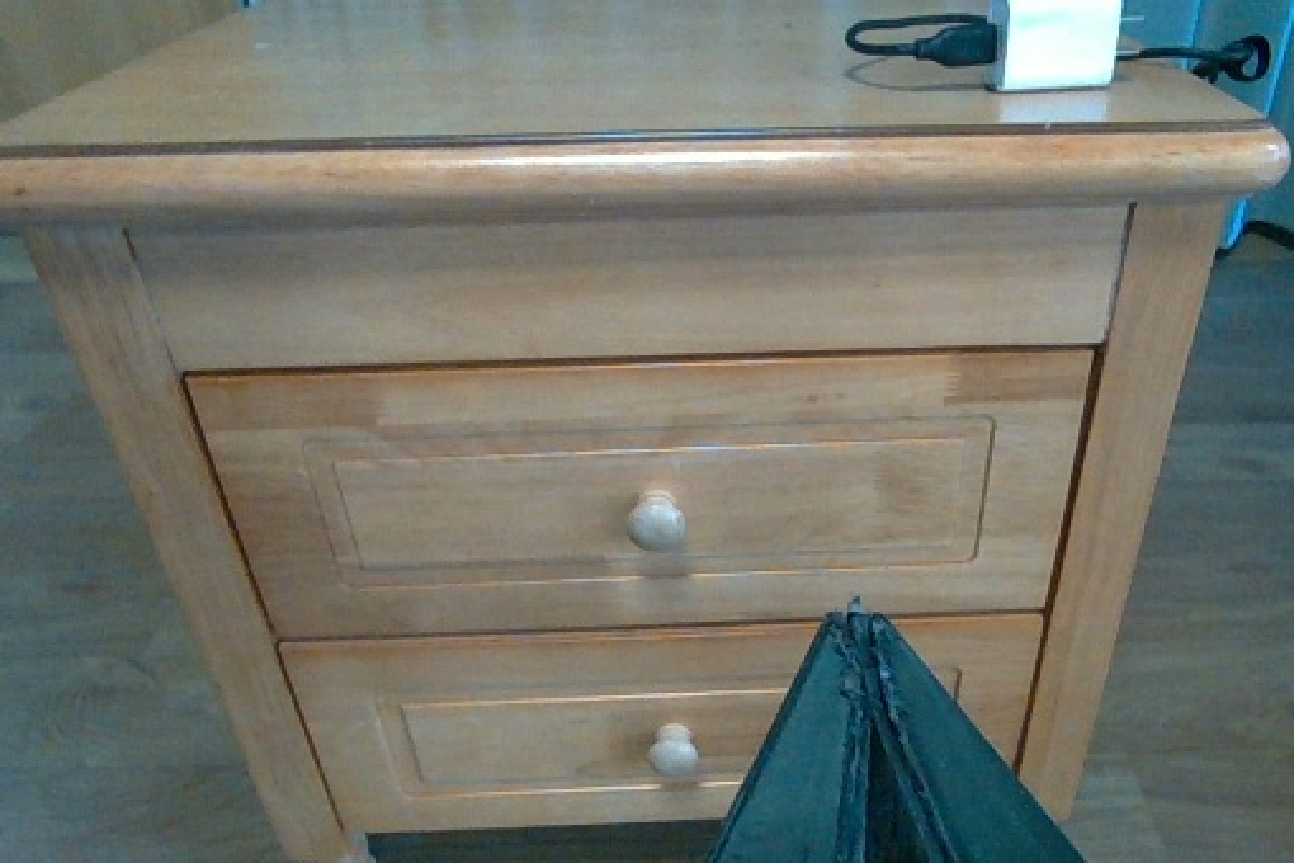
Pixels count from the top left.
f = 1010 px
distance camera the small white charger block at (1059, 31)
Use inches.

about 15.7 in

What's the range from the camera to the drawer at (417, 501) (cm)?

about 43.9 cm

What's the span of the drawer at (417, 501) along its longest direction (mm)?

about 371 mm

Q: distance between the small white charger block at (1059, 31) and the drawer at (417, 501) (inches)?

about 13.0 in

